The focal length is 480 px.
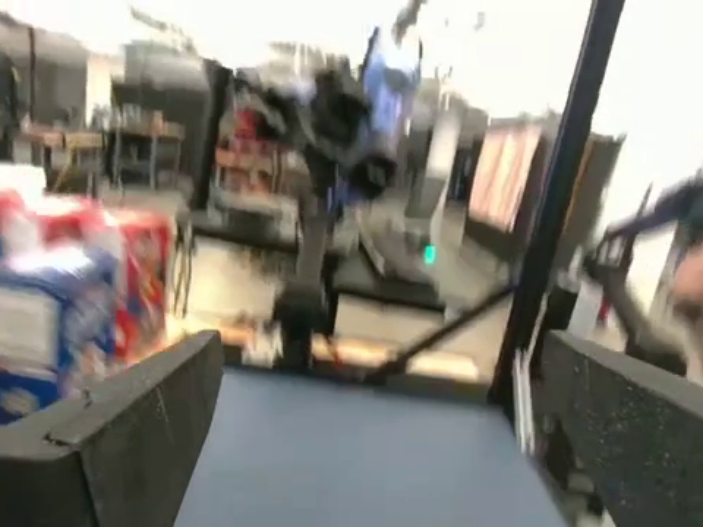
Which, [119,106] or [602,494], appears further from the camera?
[119,106]

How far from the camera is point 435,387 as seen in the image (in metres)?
0.827

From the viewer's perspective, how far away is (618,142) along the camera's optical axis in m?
4.174

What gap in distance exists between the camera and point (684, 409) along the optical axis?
0.226 ft

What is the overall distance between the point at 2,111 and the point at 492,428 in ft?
15.738

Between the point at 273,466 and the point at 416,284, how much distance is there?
743 mm

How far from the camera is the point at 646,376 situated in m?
0.080

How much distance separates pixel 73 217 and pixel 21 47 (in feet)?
18.436

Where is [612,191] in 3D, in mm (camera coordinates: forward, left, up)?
(4235, -2314, 643)

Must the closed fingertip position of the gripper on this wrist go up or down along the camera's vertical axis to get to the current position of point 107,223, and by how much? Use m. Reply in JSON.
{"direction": "up", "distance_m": 0.056}

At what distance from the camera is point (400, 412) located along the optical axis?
750mm

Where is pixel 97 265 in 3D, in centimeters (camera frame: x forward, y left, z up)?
(28.9, 15.7, -0.1)

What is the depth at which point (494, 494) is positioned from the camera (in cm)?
59.8

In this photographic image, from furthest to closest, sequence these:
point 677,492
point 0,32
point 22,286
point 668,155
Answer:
point 0,32
point 668,155
point 22,286
point 677,492

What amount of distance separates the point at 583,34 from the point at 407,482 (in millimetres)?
668

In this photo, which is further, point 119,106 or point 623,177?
point 119,106

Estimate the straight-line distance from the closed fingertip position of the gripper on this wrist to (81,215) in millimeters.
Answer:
406

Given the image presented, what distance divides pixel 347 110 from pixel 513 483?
0.530 meters

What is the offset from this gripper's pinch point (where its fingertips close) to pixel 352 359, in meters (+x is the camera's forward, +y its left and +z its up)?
(0.754, 0.007, -0.154)

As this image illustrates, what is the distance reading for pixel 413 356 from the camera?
0.805 meters

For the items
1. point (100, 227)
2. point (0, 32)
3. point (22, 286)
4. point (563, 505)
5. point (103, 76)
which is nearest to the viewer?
point (22, 286)

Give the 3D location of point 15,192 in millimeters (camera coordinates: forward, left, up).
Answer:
(449, 325, 69)

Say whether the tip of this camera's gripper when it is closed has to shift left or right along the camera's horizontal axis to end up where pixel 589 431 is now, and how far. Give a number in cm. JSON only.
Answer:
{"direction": "right", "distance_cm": 3.7}

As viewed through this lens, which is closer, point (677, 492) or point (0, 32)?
point (677, 492)

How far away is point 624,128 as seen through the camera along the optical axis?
13.536 feet

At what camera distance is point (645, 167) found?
401.1cm

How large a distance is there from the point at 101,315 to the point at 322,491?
362mm
